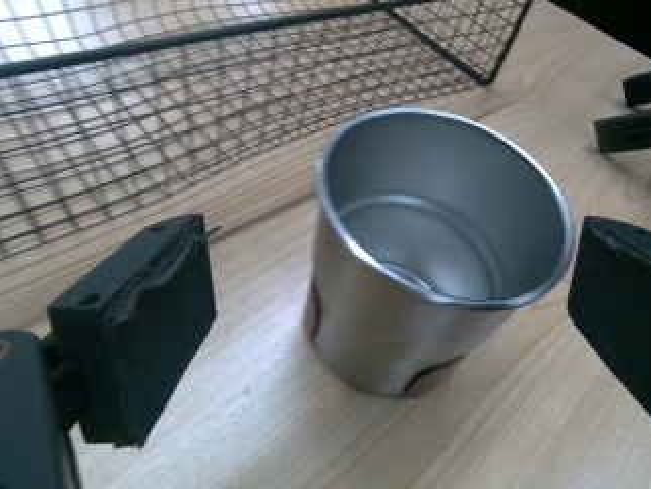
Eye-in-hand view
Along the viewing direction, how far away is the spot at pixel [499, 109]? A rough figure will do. 31 centimetres
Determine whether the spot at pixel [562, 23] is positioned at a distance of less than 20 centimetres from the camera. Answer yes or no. no
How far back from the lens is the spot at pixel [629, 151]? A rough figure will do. 31 centimetres
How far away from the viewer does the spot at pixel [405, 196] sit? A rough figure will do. 18 centimetres
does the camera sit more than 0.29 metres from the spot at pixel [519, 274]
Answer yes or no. no
